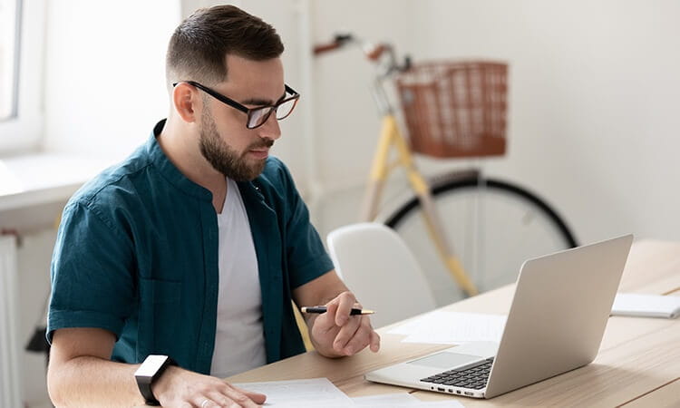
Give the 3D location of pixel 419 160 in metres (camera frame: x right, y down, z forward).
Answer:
(0.33, -0.18, 4.12)

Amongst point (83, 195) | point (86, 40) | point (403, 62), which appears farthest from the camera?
point (403, 62)

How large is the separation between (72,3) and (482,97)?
1.37 meters

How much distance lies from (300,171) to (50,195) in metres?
1.04

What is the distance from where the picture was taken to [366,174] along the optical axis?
3.85 metres

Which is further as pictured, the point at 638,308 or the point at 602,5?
the point at 602,5

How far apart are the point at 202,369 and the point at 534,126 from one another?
7.64ft

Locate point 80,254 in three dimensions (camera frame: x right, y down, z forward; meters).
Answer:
(-0.42, 0.08, 1.61)

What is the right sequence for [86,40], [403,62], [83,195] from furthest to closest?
[403,62] → [86,40] → [83,195]

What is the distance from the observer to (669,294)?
207 centimetres

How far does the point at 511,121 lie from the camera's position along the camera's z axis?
3855 mm

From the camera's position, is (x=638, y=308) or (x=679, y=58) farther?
(x=679, y=58)

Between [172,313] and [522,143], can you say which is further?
[522,143]

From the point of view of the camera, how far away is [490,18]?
384 centimetres

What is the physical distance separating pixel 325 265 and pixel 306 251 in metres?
0.05

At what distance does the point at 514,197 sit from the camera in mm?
3609

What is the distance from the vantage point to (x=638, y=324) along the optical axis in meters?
1.86

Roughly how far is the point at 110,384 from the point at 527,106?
261 cm

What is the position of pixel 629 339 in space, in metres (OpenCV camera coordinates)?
(0.51, 0.24, 1.78)

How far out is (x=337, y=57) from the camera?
364 cm

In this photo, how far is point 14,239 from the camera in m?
2.63

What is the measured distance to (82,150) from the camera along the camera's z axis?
120 inches

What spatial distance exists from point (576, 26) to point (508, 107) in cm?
38
